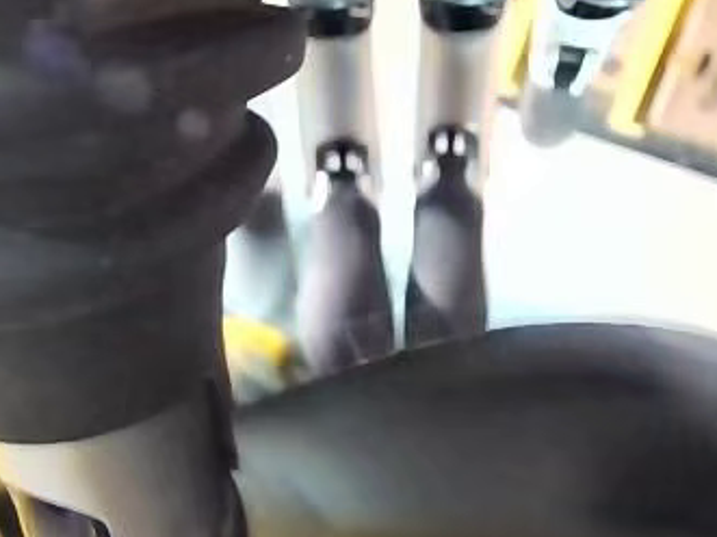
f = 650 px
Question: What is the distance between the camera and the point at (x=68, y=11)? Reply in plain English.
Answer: Roughly 56 mm from the viewpoint.

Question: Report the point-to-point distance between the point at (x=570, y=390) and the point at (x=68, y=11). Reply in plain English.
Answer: Looks like 158 mm.

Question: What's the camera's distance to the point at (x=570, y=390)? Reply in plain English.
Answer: 179 mm.

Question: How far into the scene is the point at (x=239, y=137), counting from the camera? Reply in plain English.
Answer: Close to 81 mm.

